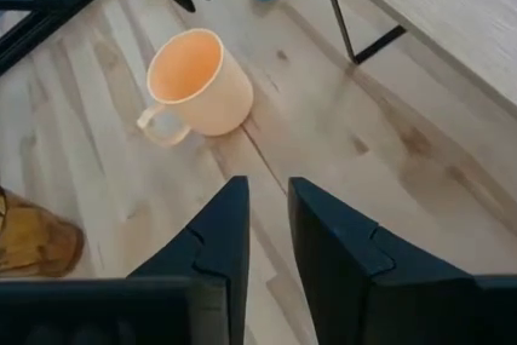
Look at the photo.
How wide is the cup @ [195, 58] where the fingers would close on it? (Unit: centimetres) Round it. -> roughly 11 centimetres
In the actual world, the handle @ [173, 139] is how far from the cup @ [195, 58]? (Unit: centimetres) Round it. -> roughly 10 centimetres
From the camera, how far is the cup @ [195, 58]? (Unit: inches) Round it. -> roughly 16 inches
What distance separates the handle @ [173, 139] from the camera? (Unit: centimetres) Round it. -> roughly 46 centimetres
